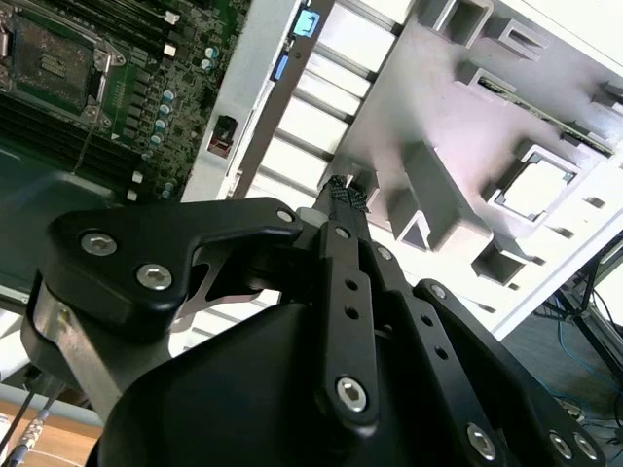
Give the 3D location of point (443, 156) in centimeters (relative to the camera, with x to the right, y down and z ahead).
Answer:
(12.1, -6.9, 35.0)

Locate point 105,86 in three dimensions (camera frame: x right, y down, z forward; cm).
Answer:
(-16.5, -11.7, 30.8)

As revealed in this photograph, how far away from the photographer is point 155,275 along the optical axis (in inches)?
2.87

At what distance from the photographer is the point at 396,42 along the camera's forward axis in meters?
0.303

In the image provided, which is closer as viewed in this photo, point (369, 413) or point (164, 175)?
point (369, 413)

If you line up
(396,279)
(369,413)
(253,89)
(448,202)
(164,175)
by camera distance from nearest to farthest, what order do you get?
(369,413) < (396,279) < (253,89) < (448,202) < (164,175)

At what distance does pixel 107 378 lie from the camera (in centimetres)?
6.4

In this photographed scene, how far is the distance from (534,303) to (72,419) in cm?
91.0

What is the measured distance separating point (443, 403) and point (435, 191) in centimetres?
22.9

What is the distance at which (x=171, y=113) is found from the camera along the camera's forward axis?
1.054 feet

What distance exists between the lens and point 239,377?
6.5 centimetres

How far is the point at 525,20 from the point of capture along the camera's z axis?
11.40 inches

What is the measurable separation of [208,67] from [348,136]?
0.425ft

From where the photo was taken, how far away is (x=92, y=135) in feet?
1.093

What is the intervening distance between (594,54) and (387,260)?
1.001 feet

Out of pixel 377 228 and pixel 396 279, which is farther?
pixel 377 228

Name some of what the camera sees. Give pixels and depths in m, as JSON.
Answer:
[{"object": "cpu", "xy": [535, 190], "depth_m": 0.346}]

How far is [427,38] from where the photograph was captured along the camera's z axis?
0.300 meters
